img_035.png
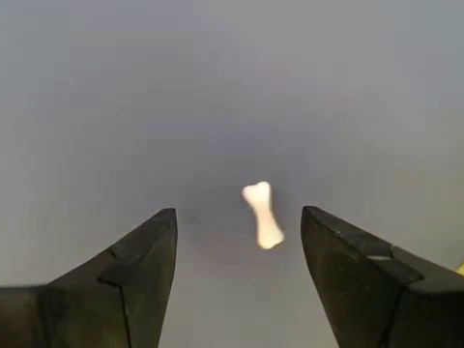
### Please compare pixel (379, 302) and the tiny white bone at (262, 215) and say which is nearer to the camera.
Pixel (379, 302).

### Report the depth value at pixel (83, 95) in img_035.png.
10.0 cm.

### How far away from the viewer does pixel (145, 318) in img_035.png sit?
7.7 cm.

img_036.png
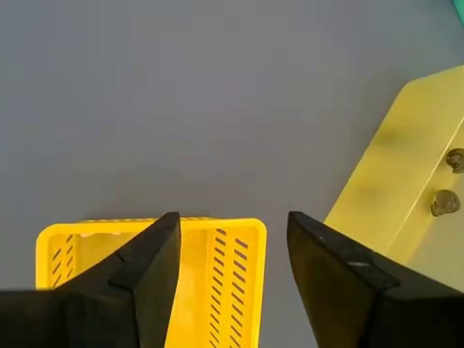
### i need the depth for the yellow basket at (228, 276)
20.1 cm.

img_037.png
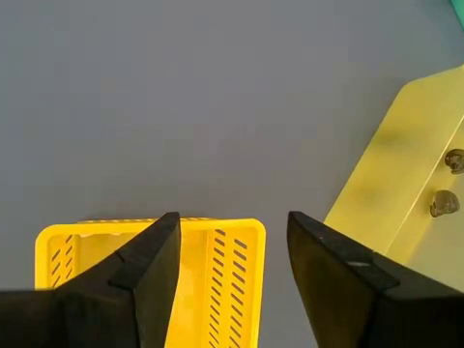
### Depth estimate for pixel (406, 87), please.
26.1 cm.

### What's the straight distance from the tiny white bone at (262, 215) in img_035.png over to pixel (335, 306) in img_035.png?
4.3 cm.

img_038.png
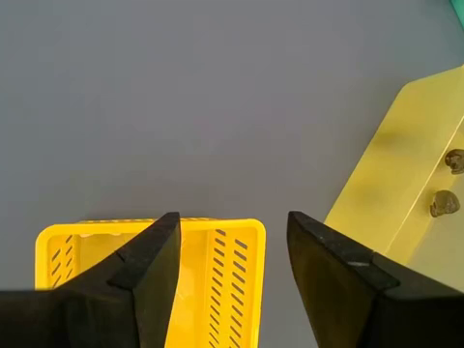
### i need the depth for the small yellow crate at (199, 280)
22.4 cm.

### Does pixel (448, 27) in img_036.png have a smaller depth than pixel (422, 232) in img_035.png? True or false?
False.

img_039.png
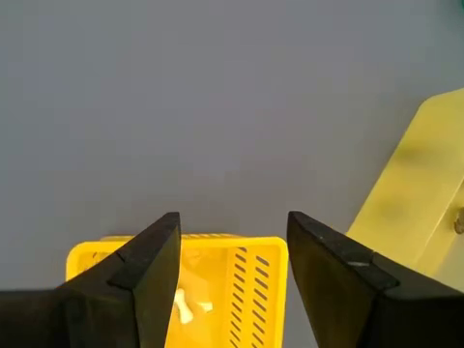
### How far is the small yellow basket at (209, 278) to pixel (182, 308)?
2.7 cm.

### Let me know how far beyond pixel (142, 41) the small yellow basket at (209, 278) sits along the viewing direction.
3.1 cm.

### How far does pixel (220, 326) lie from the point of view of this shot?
22.9 cm.

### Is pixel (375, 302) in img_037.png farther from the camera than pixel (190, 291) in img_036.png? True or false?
False.

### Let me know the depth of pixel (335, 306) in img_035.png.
8.6 cm.

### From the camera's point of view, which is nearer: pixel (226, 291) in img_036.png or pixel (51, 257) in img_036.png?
Pixel (51, 257) in img_036.png.

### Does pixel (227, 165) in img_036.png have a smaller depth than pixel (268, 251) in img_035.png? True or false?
False.

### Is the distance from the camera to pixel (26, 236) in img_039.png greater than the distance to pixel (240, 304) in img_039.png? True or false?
False.

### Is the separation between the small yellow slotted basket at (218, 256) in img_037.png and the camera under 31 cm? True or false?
True.

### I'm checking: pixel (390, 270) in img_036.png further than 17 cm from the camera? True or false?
False.

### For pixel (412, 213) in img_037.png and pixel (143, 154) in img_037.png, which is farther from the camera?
Pixel (412, 213) in img_037.png.

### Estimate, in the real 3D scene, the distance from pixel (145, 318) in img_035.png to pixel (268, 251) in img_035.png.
6.1 cm.

